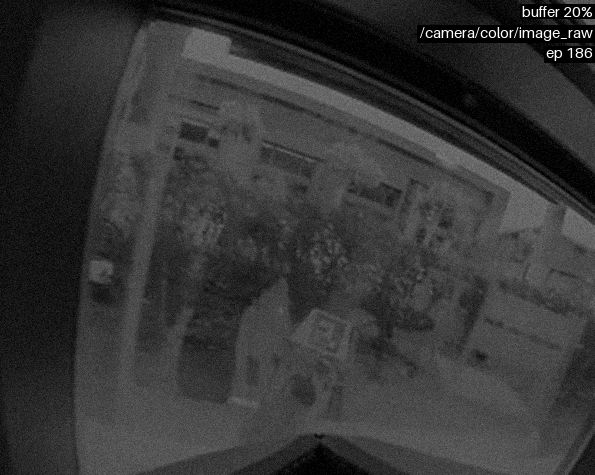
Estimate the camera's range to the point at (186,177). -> 272 mm
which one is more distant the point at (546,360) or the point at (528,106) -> the point at (546,360)
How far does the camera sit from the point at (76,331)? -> 232 mm
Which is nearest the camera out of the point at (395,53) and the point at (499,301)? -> the point at (395,53)
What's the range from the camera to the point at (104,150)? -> 219 mm
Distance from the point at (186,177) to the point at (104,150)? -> 72 mm
